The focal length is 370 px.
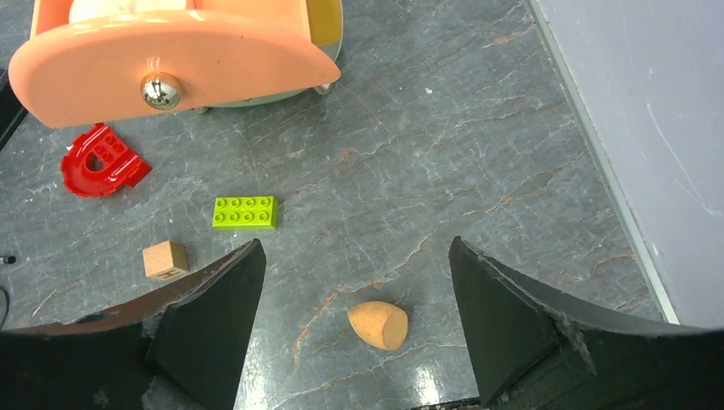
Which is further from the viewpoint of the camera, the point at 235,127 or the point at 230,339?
the point at 235,127

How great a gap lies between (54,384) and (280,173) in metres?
0.376

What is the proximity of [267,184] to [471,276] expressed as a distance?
33.1 cm

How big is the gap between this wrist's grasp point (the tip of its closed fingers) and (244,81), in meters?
0.153

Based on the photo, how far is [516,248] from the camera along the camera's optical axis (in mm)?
367

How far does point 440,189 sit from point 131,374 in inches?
14.12

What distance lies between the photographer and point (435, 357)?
341 mm

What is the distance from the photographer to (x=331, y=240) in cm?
38.8

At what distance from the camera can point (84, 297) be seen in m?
0.393

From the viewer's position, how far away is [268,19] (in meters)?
0.268

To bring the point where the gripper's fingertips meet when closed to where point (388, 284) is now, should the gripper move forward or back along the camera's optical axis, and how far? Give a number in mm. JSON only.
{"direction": "forward", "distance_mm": 218}

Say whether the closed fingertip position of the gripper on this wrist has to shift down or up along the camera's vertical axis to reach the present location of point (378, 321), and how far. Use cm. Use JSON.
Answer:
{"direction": "down", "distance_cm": 8.3}

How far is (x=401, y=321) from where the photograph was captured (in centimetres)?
33.3

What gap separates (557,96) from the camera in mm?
420

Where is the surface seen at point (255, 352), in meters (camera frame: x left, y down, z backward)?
(0.102, 0.142, -0.357)

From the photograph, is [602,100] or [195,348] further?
[602,100]

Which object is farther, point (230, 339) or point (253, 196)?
point (253, 196)

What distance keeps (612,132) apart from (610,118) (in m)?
0.019

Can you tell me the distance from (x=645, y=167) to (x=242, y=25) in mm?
411

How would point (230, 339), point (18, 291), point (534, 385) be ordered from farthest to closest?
point (18, 291)
point (230, 339)
point (534, 385)

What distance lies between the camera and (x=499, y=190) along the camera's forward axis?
0.388m

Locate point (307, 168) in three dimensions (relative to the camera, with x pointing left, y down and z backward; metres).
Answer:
(0.059, -0.042, -0.418)

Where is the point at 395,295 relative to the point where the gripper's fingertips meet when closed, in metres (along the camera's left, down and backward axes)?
(-0.036, 0.071, -0.214)

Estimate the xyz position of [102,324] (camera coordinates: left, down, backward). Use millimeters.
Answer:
(47, 22, -67)

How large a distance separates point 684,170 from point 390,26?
0.356 m

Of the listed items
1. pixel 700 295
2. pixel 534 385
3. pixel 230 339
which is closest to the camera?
pixel 534 385

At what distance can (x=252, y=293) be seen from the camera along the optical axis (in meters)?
0.132
